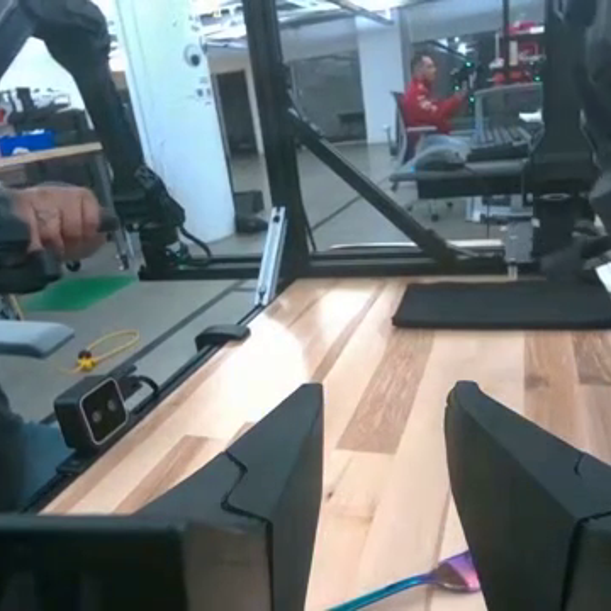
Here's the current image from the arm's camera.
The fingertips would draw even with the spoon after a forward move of 0.127 m.
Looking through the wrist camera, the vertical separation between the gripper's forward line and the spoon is 0.178 m down.
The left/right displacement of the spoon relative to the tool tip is 0.052 m right.
